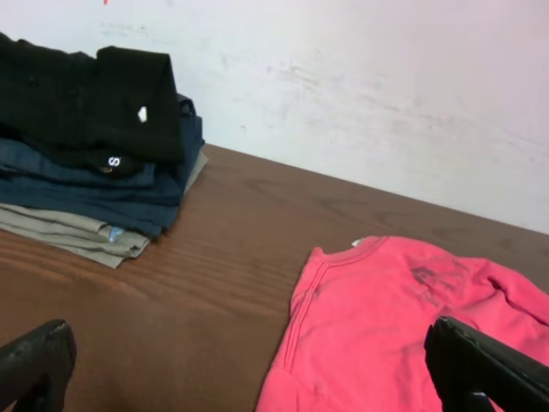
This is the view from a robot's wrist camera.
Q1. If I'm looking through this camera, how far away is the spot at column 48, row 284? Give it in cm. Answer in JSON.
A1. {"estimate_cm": 28.8}

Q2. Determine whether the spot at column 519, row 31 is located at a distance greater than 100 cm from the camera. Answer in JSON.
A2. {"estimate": false}

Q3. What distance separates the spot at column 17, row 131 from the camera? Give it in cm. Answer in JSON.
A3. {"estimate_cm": 31.4}

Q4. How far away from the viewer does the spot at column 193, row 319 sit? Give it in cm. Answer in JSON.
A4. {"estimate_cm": 30.6}

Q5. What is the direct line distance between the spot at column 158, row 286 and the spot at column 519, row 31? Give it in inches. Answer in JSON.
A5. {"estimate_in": 23.8}

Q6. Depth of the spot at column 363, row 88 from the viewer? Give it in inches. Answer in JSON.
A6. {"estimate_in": 22.7}

